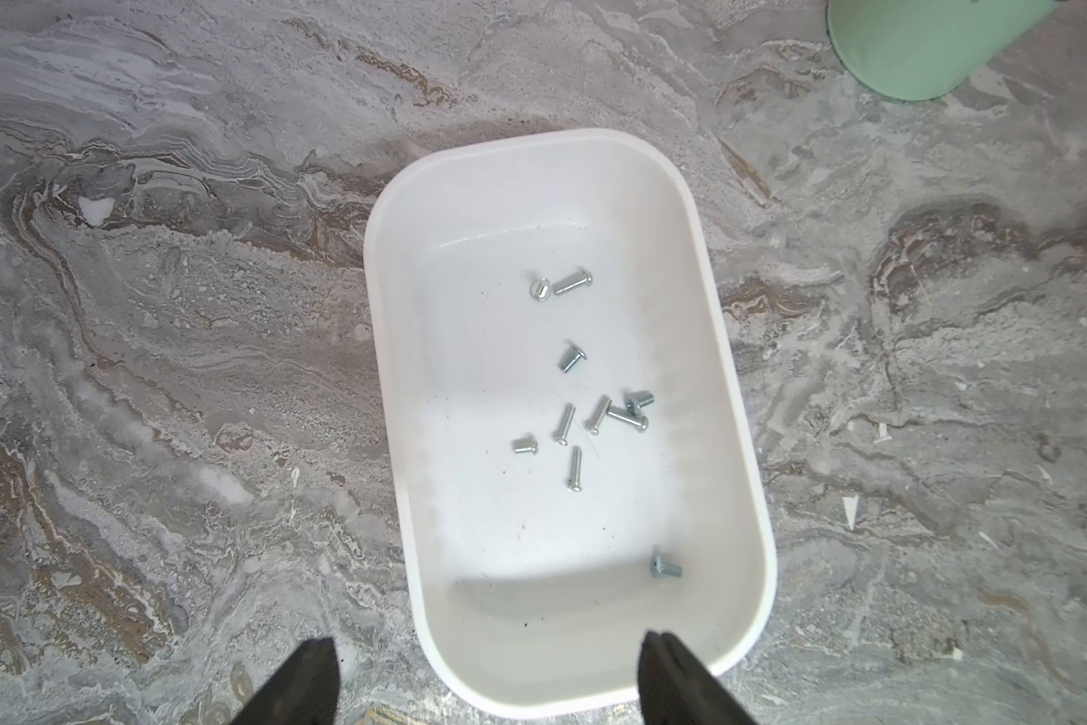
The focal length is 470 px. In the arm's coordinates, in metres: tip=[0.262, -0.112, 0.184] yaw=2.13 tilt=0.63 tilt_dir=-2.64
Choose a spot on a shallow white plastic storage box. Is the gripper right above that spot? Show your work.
Shallow white plastic storage box: at (393, 365)
Going straight down, the gripper lands at: (477, 533)
Gap right in the picture ≈ -0.039 m
Gap up in the picture ≈ 0.077 m
Picture right, in the arm's axes = (cos(yaw), sin(yaw)) = (cos(2.13), sin(2.13)) = (-0.531, 0.848)
Picture up, in the arm's axes = (-sin(yaw), cos(yaw)) = (-0.848, -0.531)
Move = gap right · picture right + gap up · picture up = -0.039 · (-0.531, 0.848) + 0.077 · (-0.848, -0.531) = (-0.045, -0.074) m
New position = tip + move = (0.262, -0.112) + (-0.045, -0.074) = (0.217, -0.186) m
Distance to move = √((-0.045)² + (-0.074)²) = 0.087 m
Lined up (within 0.02 m)? 0.087 ≥ 0.02, so no
